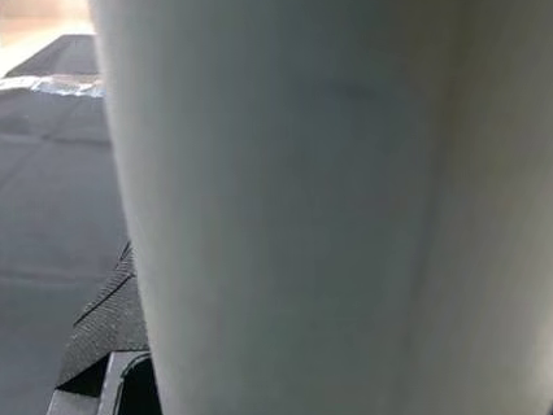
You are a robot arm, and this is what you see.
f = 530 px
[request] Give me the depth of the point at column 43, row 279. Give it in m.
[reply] 0.374 metres.
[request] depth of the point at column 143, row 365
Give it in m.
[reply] 0.065 metres.
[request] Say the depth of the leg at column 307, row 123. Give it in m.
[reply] 0.042 metres.
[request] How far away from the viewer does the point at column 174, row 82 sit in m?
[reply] 0.043 metres.
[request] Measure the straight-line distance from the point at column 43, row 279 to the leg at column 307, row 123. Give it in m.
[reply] 0.379 metres.
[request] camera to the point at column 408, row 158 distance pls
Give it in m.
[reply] 0.043 metres.
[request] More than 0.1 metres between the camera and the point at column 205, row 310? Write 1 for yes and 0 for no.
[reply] 0
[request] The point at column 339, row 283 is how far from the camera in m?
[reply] 0.049 metres.
